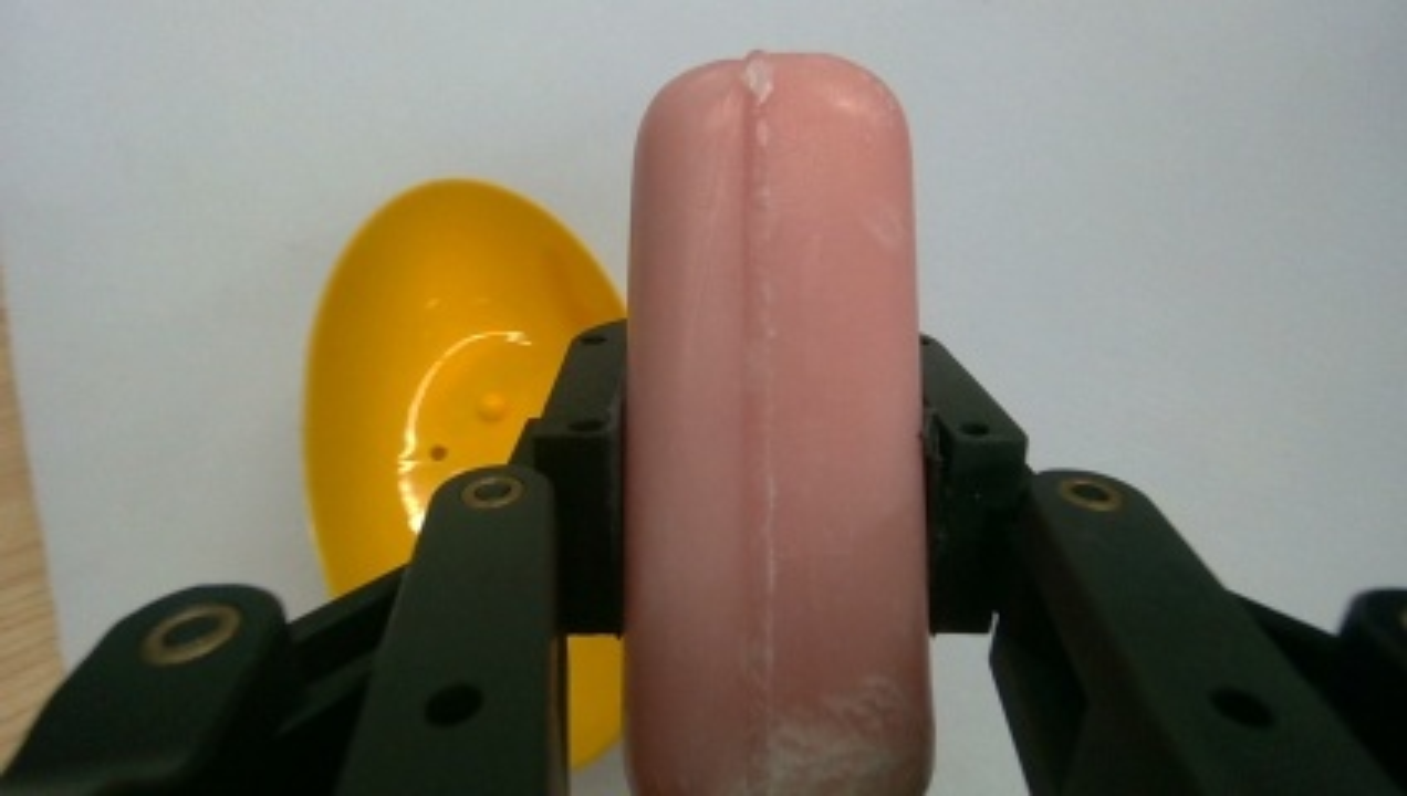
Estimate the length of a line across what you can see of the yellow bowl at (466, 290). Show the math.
True size ≈ 8.0 cm
Edge pixels: (310, 496), (542, 210)
Apparent size = √((542 - 310)² + (496 - 210)²) = 368 px
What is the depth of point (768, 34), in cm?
27.4
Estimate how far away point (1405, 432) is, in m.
0.247
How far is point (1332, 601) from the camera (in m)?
0.220
